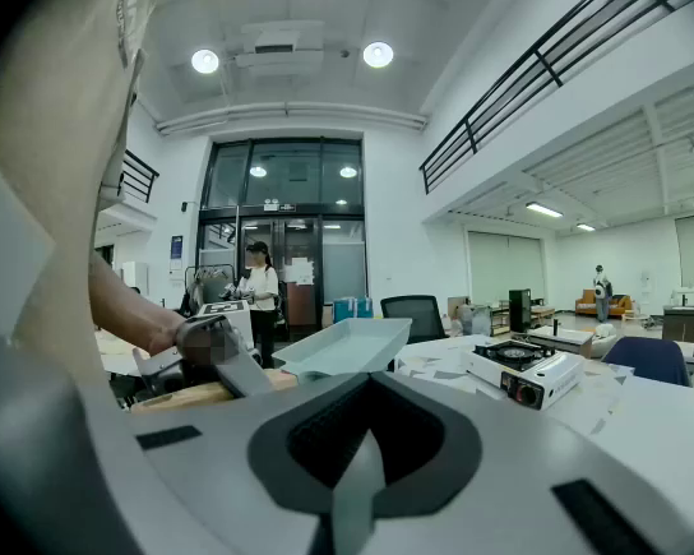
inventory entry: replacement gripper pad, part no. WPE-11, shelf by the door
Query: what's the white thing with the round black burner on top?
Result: a portable gas stove
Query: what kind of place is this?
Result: a large indoor workspace
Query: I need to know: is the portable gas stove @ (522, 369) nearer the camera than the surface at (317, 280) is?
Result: yep
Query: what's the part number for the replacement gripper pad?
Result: WPE-11
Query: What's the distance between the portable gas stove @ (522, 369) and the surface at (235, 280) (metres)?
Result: 4.16
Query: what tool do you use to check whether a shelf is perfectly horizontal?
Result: a spirit level
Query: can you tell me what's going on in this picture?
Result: a wide-angle view of a bright, high-ceilinged room with tables holding a tray and a portable stove, someone's arm close to the camera on the left, and a couple of people in the background.
